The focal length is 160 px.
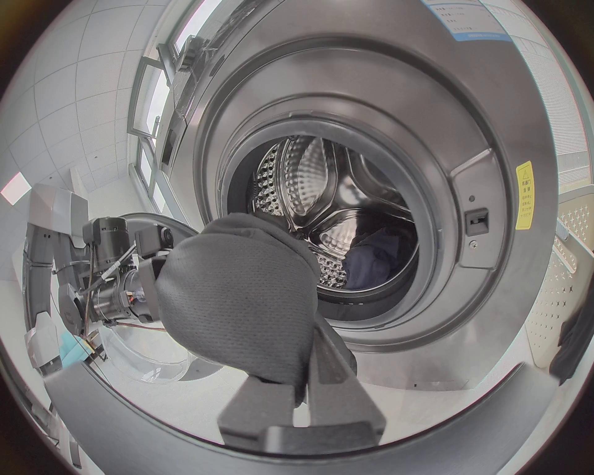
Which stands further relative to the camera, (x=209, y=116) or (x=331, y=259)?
(x=331, y=259)

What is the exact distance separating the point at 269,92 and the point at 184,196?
30.1cm

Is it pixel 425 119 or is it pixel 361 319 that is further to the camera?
pixel 361 319

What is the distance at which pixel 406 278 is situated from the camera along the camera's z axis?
198 millimetres

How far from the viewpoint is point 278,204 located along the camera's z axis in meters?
0.554

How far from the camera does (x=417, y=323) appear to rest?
0.165 meters

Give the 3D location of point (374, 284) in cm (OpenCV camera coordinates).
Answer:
(14.6, 9.1, 28.2)

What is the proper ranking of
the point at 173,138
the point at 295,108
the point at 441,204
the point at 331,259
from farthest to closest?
1. the point at 331,259
2. the point at 173,138
3. the point at 295,108
4. the point at 441,204

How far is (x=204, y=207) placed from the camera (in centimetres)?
29.1

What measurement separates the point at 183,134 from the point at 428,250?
0.366 meters

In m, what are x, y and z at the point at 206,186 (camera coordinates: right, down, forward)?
(-0.160, -0.090, 0.252)

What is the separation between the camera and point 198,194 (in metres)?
0.272

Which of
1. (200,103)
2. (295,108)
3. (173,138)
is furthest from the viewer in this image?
(173,138)

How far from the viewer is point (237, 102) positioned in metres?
0.144

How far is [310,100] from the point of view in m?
0.113

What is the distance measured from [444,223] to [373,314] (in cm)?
16.4

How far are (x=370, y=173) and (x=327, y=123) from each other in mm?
297

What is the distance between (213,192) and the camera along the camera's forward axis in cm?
25.1

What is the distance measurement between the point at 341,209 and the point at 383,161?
13.82 inches

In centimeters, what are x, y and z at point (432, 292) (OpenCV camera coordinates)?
(14.5, 6.0, 13.6)

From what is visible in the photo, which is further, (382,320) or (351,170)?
(351,170)

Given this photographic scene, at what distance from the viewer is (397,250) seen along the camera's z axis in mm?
271

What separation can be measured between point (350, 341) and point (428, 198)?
0.279 metres
